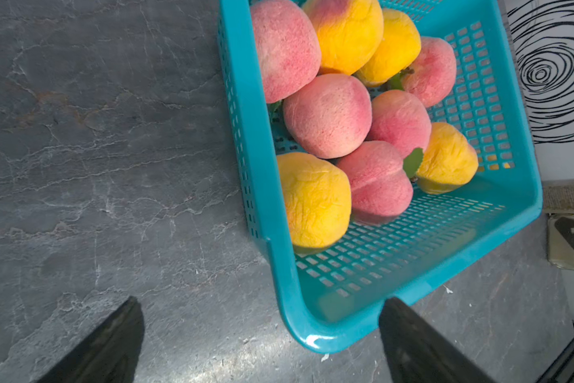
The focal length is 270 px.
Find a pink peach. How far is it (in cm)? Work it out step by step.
Pixel: (326, 110)
Endpoints: (296, 140), (367, 91)
Size in the image = sqrt((367 - 296)^2 + (140 - 91)^2) = 86 px
Actual size: about 7.3 cm
Depth = focal length * actual size / size in the image = 270 * 7.3 / 86 = 22.9 cm
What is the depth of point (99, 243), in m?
0.187
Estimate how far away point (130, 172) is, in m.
0.202
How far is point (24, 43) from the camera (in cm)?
18.2
